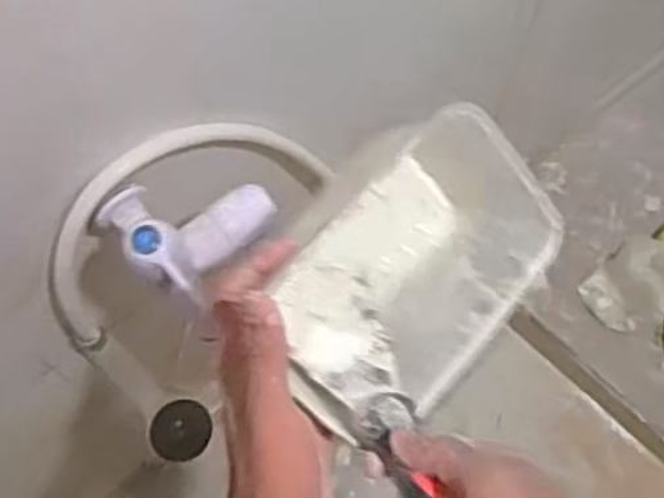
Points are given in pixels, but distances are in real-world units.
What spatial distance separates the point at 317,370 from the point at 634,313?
1.019 metres

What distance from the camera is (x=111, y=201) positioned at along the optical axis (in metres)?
0.583

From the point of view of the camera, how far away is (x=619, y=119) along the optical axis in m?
1.471

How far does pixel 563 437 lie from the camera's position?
4.682 feet

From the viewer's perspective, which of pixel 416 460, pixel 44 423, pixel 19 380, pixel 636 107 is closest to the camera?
pixel 416 460

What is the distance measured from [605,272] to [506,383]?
0.234m

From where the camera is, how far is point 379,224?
1.737ft

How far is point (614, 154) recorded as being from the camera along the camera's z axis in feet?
4.770

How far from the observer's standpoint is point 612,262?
137.4 centimetres

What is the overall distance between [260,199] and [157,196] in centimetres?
8.3

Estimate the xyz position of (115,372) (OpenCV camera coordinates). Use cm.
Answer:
(-20.3, 11.7, 81.8)

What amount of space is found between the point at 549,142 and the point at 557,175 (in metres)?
0.056

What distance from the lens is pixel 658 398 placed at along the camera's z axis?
1.354 metres

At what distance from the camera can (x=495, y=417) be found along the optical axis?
1365 millimetres

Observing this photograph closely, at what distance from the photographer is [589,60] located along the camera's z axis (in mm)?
1369

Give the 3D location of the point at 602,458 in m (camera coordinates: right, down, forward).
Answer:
(0.432, 0.336, 1.405)

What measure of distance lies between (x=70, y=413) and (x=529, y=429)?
29.66 inches

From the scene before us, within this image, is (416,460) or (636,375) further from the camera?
(636,375)

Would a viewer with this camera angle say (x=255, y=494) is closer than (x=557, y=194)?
Yes

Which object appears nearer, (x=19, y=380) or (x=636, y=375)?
(x=19, y=380)

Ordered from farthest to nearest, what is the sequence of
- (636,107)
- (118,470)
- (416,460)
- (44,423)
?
(636,107)
(118,470)
(44,423)
(416,460)

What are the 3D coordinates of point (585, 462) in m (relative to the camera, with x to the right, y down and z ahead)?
(0.408, 0.345, 1.416)

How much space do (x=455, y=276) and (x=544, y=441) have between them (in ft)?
3.160
